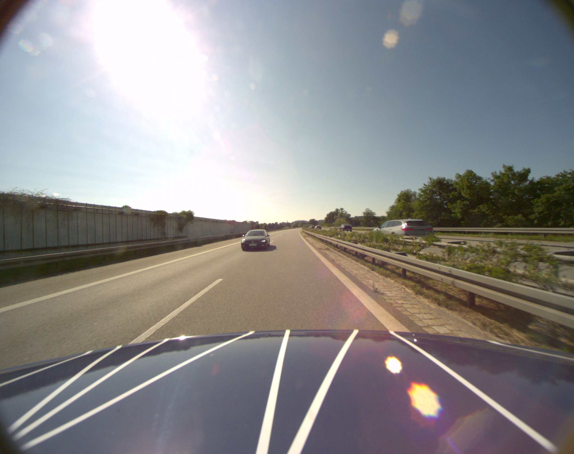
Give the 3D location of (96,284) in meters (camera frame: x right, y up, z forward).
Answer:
(-6.12, -1.76, 6.43)

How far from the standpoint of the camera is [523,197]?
33958 mm

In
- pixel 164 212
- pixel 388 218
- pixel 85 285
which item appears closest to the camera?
pixel 85 285

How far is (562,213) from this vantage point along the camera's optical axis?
28.5m

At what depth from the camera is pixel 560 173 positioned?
31322mm

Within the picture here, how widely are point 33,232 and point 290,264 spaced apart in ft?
35.9

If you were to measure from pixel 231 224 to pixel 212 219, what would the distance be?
9.42m

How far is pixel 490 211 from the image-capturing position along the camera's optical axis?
35.7 meters

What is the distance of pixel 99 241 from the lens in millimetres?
11529

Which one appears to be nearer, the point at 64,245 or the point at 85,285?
the point at 85,285

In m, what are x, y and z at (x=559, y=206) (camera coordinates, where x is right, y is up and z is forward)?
(39.13, 3.24, 29.06)

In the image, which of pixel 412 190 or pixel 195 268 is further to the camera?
pixel 412 190

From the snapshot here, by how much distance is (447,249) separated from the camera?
548cm

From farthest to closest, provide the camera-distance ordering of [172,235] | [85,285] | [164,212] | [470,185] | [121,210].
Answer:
[470,185] → [172,235] → [164,212] → [121,210] → [85,285]

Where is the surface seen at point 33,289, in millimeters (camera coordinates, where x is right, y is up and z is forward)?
(-7552, -1778, 5972)

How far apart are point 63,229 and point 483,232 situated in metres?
18.1

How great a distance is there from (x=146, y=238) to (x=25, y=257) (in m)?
7.00

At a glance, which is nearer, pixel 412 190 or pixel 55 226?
pixel 55 226

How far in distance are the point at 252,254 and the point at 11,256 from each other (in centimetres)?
988

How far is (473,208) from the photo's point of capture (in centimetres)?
3865

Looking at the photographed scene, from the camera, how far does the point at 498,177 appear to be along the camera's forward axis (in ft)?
116

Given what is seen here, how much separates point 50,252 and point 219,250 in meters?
8.48

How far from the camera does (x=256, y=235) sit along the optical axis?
683 inches
